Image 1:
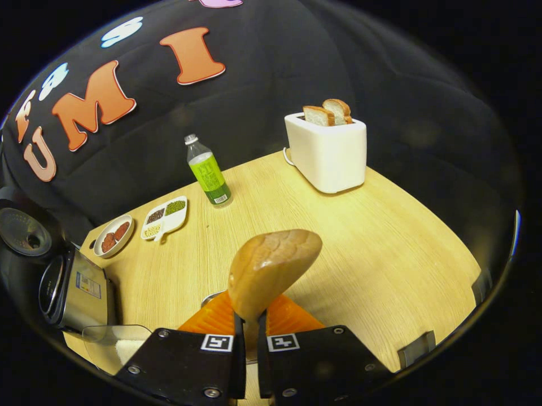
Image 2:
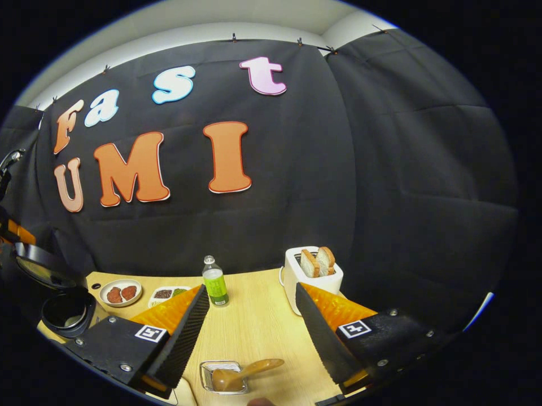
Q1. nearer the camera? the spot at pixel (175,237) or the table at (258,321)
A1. the table at (258,321)

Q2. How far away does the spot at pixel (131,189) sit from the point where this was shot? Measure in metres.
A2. 0.544 meters

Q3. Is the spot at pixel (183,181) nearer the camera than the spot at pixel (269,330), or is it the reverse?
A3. the spot at pixel (269,330)

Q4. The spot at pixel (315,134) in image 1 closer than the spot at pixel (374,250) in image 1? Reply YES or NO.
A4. NO

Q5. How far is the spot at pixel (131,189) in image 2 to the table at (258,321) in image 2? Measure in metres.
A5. 0.685 meters

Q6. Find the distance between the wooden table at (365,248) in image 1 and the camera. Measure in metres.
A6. 0.243 meters

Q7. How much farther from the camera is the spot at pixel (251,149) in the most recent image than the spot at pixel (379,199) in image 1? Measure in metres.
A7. 0.313 meters

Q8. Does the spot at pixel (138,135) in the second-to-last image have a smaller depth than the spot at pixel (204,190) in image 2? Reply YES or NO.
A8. YES

